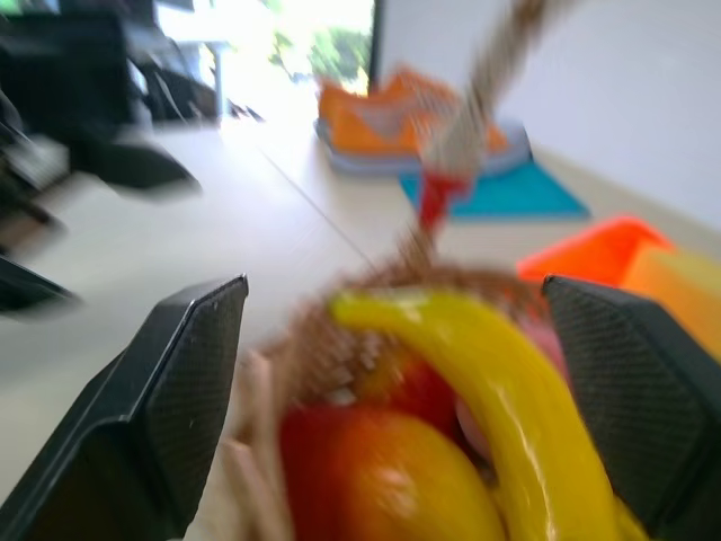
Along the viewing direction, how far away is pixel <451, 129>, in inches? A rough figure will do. Roughly 7 in.
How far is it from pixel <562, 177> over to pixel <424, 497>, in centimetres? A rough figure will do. Best guess: 54 cm.
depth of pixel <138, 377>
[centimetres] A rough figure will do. 6 cm.
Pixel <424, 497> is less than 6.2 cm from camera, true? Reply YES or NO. NO.
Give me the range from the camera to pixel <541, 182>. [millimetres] Depth: 563 mm.
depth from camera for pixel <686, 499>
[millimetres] Around 61 mm.
